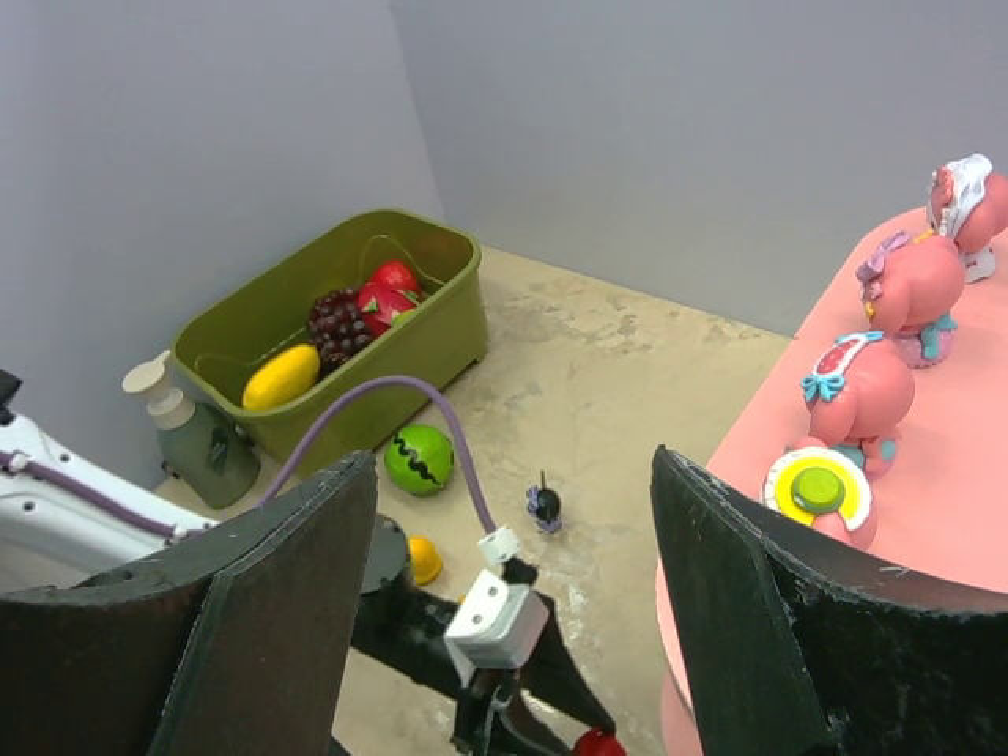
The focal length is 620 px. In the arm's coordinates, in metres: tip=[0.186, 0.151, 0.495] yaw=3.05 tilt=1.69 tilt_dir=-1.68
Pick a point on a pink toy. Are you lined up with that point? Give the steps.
Pink toy: at (911, 279)
Where the gripper would land if lowered straight down: below the image
Offset right in the image ≈ 0.169 m
Offset up in the image ≈ 0.138 m
Image right, in the arm's axes = (cos(yaw), sin(yaw)) = (cos(3.05), sin(3.05)) = (-0.996, 0.091)
Image up, in the arm's axes = (-sin(yaw), cos(yaw)) = (-0.091, -0.996)
Move = offset right · image right + offset up · image up = 0.169 · (-0.996, 0.091) + 0.138 · (-0.091, -0.996) = (-0.181, -0.122) m
Target = tip + move = (0.186, 0.151) + (-0.181, -0.122) = (0.005, 0.029) m
Distance to move = √((-0.181)² + (-0.122)²) = 0.218 m
Lined up (within 0.02 m)? 0.218 ≥ 0.02, so no
